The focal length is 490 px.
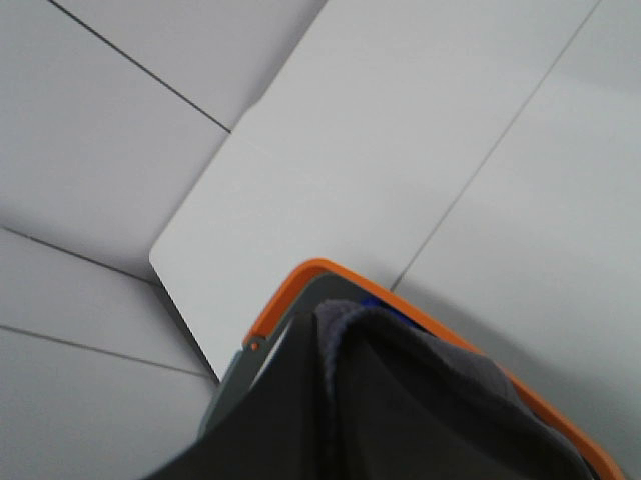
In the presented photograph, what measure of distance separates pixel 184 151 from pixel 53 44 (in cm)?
32.2

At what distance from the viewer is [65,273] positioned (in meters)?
0.97

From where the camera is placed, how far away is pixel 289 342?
9.9cm

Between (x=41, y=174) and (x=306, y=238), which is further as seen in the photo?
(x=41, y=174)

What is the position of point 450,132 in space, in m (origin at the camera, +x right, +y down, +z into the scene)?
(0.197, -0.129, 0.744)

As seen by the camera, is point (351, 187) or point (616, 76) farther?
point (351, 187)

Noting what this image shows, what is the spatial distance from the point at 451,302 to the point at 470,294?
0.087 feet

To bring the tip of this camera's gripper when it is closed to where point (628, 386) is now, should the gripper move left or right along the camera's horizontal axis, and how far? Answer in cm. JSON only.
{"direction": "right", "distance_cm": 30.3}

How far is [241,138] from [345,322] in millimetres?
1021

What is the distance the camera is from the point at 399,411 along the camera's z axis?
76mm

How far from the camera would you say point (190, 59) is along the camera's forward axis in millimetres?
1016

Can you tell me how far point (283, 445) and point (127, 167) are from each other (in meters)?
1.07

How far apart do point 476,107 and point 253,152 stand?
0.48 m

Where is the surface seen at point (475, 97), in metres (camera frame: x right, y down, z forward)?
(0.233, -0.180, 0.740)

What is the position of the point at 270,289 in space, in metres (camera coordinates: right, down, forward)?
(-0.082, 0.123, 0.852)

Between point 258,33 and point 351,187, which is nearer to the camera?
point 351,187

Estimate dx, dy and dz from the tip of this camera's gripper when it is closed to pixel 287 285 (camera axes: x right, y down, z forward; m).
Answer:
(-0.035, 0.045, 0.443)

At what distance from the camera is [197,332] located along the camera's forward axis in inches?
36.39

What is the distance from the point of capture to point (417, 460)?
6.2cm

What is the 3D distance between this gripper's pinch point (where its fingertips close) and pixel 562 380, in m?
0.50

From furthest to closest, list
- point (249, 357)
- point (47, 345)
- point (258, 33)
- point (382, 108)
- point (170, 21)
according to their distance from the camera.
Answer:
point (258, 33) > point (170, 21) > point (382, 108) > point (47, 345) > point (249, 357)

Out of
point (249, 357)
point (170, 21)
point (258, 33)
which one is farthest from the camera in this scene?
point (258, 33)

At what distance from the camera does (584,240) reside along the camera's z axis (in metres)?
0.57

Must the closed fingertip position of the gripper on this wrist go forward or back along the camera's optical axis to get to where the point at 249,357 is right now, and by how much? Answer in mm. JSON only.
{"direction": "forward", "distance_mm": 450}

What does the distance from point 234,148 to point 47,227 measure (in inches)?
16.29

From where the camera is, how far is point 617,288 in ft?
1.73

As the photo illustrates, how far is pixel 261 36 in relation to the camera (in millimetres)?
1077
